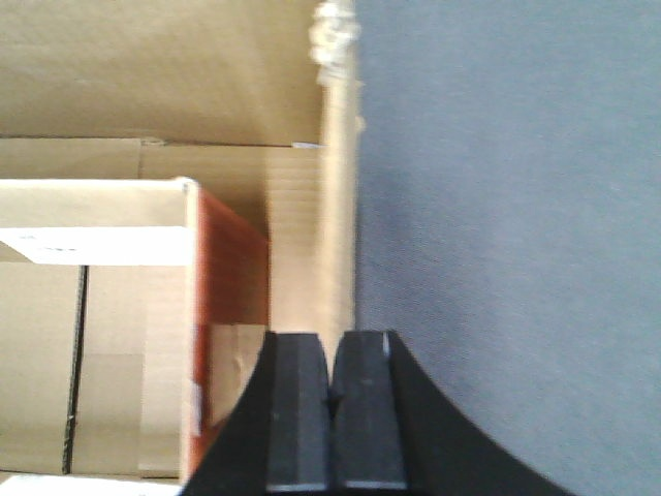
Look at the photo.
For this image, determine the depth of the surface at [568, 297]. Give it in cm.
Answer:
32.7 cm.
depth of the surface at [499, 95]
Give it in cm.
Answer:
35.1 cm.
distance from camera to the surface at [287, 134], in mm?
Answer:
330 mm.
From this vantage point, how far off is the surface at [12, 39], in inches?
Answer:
9.0 in.
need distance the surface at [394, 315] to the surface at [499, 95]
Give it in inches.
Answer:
6.5 in.
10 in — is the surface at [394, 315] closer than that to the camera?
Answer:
No.
